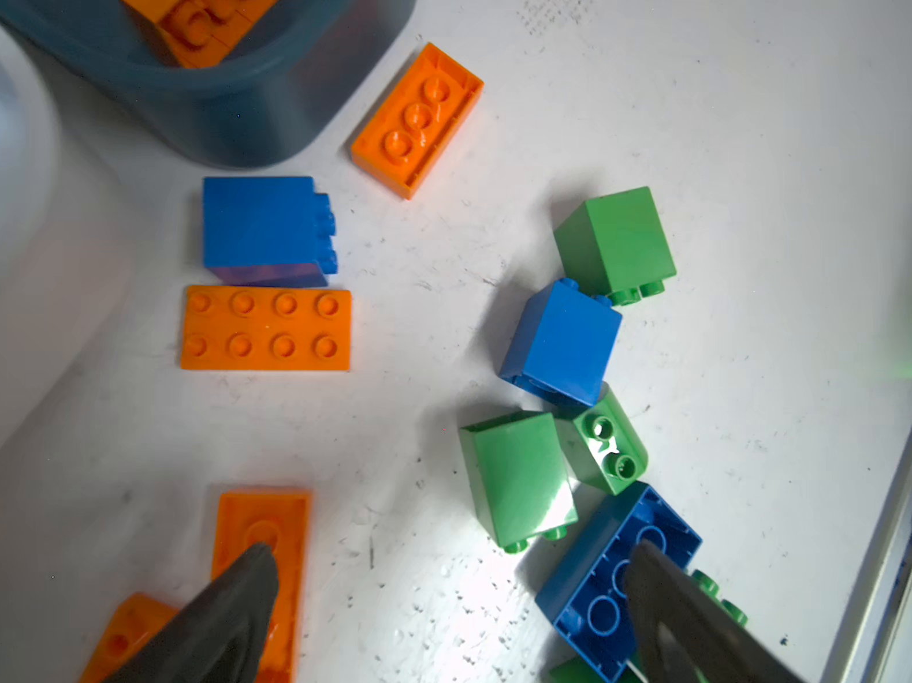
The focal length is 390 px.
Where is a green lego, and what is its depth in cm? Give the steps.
Position in the image: (610, 239)
Edges: (597, 197), (630, 302)
Apparent size = sqrt((630 - 597)^2 + (302 - 197)^2) = 110 px
Physical size: about 4.3 cm
Depth = focal length * physical size / apparent size = 390 * 4.3 / 110 = 15.2 cm
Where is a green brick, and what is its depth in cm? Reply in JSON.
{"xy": [606, 453], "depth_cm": 15.1}
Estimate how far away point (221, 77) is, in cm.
10.9
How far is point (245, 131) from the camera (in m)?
0.138
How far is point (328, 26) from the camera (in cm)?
11.9
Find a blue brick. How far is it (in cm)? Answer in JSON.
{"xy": [583, 601], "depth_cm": 15.1}
